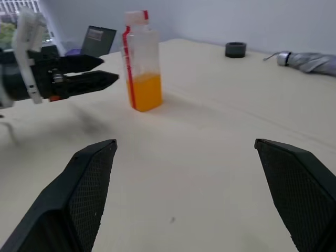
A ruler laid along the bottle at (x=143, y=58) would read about 0.165 m.
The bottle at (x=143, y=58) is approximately 0.062 m in width.
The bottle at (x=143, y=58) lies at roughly 0.351 m from the camera.
